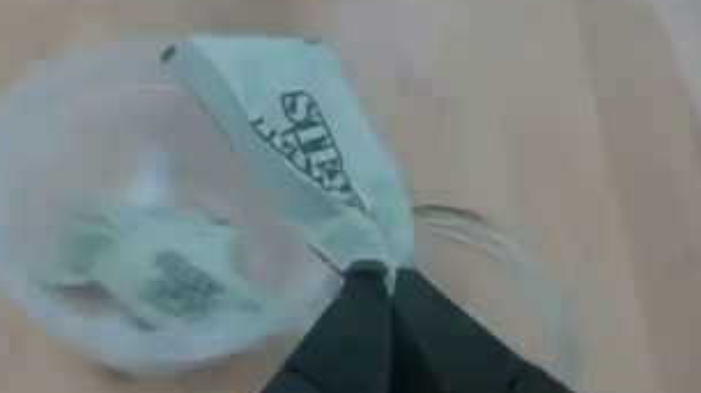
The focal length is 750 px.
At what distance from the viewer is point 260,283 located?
240 mm

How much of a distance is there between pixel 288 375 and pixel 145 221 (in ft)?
0.588

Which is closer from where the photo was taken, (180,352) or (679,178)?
(180,352)

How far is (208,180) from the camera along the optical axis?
10.09 inches

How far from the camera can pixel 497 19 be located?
0.366m

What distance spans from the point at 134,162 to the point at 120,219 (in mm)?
21

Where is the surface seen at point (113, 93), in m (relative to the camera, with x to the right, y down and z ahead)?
(-0.074, -0.032, 0.229)

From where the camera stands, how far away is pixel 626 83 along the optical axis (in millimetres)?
361

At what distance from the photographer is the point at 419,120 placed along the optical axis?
0.313 metres

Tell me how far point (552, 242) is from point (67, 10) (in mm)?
215

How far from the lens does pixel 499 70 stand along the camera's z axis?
34.4 centimetres

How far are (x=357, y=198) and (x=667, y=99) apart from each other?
0.958 ft

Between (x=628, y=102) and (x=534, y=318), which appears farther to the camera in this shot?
(x=628, y=102)

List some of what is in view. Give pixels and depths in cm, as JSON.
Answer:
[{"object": "packet", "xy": [286, 141], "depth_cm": 11.4}, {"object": "bowl", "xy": [5, 178], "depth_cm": 19.7}]

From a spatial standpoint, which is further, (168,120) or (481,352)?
(168,120)

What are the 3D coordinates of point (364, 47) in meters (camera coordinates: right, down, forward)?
(0.005, -0.066, 0.330)

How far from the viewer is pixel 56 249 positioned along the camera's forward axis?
0.227 meters

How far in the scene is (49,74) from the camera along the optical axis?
0.209 meters
